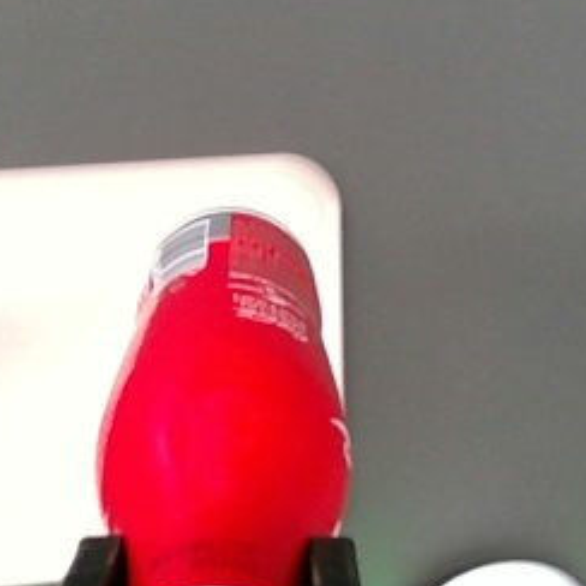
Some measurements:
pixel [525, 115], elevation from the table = 0.0 centimetres
